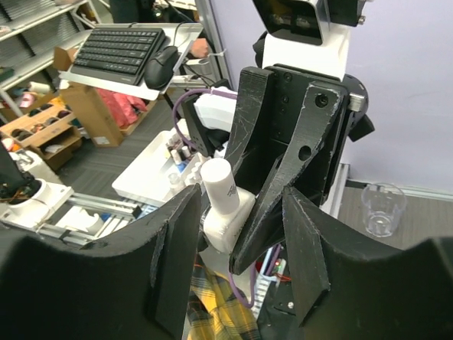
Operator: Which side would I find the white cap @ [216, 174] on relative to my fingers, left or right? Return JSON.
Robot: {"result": "left"}
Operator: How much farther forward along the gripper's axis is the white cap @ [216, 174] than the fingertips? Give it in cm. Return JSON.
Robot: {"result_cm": 0.5}
